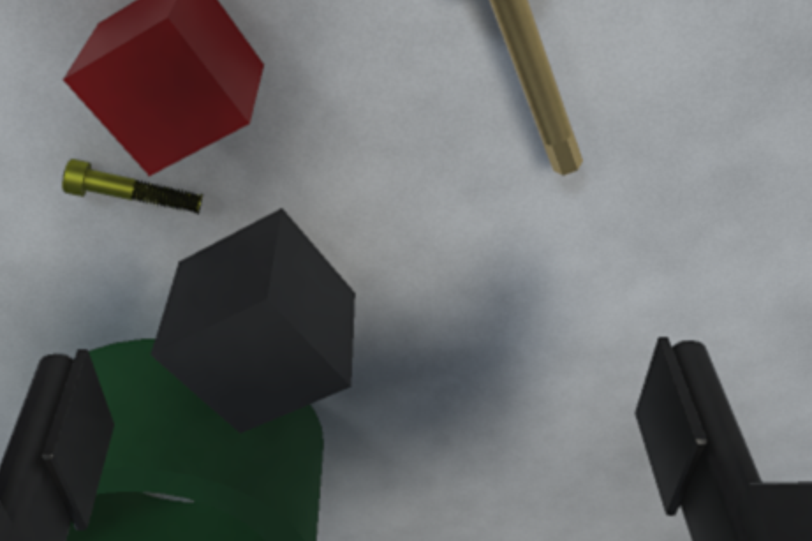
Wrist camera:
- The distance from the gripper fingertips to the roll of tape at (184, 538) is what, in millimetres? Format: JSON
- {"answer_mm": 180}
- Operator question: is the bolt on the right of the gripper? Format: JSON
- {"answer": false}
- Is the pointing axis of your fingers within 50 mm of the cube at (258, 323)? Format: JSON
- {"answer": true}
